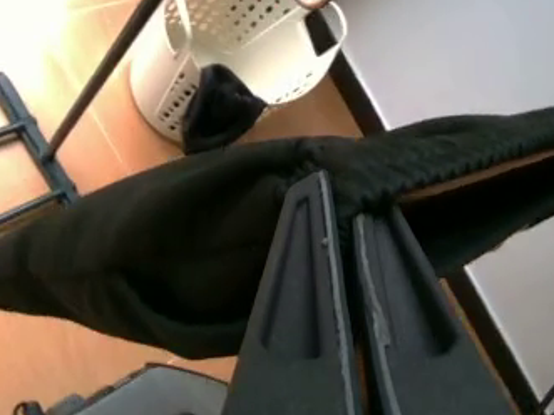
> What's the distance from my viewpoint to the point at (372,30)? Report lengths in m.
about 1.602 m
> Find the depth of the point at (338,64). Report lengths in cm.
about 173.7 cm
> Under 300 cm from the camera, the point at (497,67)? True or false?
true
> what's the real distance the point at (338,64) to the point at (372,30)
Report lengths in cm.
about 17.1 cm
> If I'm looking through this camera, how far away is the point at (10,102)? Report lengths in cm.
about 115.3 cm
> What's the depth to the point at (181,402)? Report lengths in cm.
about 93.4 cm
